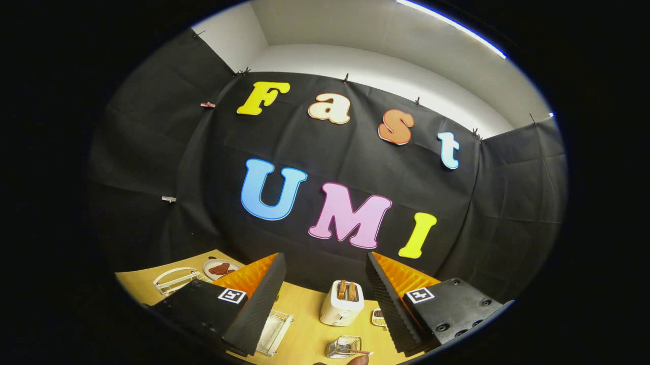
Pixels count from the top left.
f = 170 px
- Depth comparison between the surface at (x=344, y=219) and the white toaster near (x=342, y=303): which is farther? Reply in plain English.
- Out of the surface at (x=344, y=219) and the white toaster near (x=342, y=303), the one further from the camera is the surface at (x=344, y=219).
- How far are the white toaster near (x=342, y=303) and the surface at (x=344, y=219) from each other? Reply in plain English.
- Going straight from the white toaster near (x=342, y=303) to the surface at (x=344, y=219) covers 43.8 cm.
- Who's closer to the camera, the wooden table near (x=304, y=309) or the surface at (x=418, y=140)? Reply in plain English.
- Comparing the wooden table near (x=304, y=309) and the surface at (x=418, y=140), the smaller distance from the camera belongs to the wooden table near (x=304, y=309).
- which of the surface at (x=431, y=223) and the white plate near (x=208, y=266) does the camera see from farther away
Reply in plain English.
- When the surface at (x=431, y=223) and the white plate near (x=208, y=266) are compared by camera distance, the farther is the surface at (x=431, y=223).
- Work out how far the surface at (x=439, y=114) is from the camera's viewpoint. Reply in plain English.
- In this image, the depth of the surface at (x=439, y=114) is roughly 85.0 cm.
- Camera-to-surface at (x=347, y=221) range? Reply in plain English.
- Relative to the camera, the surface at (x=347, y=221) sits at a depth of 76.6 cm.
